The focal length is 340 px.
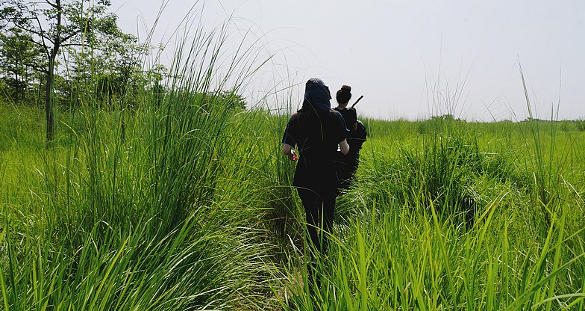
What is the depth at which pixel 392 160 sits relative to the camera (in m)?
3.71

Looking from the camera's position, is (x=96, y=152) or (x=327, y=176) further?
(x=327, y=176)

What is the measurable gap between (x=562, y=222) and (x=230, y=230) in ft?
5.61

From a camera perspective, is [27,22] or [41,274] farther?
[27,22]

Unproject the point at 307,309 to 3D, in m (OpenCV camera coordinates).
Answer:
(0.05, 0.56, 1.26)

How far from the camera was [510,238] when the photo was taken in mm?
1738

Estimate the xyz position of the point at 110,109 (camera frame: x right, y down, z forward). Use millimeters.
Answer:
(-1066, -268, 2016)

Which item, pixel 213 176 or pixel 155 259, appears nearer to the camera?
pixel 155 259

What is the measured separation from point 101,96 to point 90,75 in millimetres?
351

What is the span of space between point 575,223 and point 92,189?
2143 millimetres

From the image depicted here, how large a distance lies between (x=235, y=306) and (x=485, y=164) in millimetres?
3069

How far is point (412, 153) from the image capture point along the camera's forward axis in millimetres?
3430

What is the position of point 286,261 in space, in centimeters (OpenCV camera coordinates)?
(-5, 86, 283)

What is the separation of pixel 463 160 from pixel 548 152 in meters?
1.13

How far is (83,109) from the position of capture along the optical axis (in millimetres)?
1570

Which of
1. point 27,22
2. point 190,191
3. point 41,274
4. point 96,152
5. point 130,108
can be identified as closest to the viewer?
point 41,274

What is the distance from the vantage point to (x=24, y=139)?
3.30m

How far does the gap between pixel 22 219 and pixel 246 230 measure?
146 cm

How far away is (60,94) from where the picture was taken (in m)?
1.69

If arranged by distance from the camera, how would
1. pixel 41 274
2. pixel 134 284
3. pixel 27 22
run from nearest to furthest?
pixel 41 274 < pixel 134 284 < pixel 27 22

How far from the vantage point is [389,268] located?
154 centimetres

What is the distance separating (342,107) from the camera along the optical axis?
3.25 meters

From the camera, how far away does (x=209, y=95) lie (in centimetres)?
217
